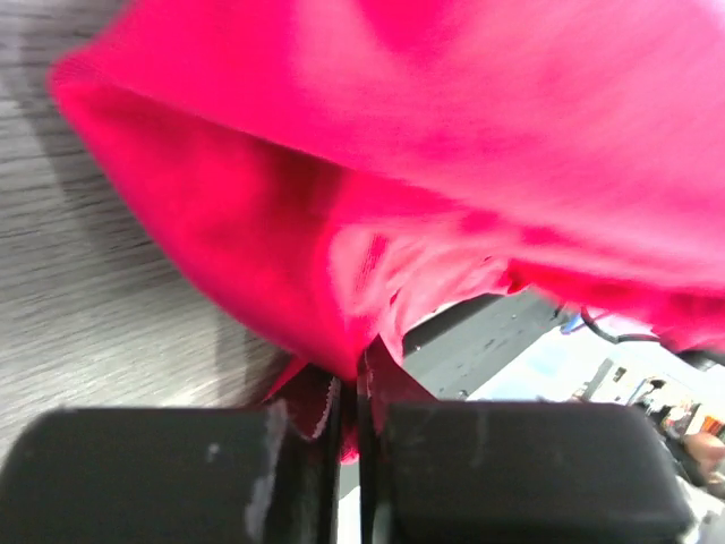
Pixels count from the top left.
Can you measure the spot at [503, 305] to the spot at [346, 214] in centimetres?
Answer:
23.3 cm.
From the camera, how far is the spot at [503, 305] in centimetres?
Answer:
30.4 cm.
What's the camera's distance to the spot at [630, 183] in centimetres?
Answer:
9.8 cm.
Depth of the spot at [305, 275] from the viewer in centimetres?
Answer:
10.0 cm.
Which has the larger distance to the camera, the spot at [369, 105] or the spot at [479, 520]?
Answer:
The spot at [369, 105].
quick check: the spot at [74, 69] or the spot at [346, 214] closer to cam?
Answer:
The spot at [74, 69].
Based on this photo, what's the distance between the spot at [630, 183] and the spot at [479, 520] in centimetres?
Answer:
9.4 cm.
